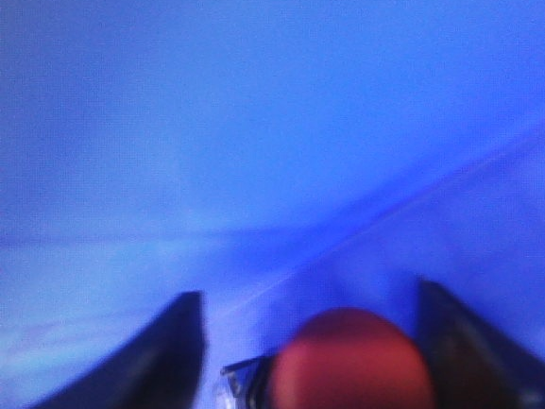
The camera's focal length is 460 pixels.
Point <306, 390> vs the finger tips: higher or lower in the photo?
lower
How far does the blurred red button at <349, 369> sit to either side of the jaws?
right by 8mm
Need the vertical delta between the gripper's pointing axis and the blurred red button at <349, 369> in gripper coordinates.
down by 1mm
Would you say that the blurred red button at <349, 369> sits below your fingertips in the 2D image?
yes
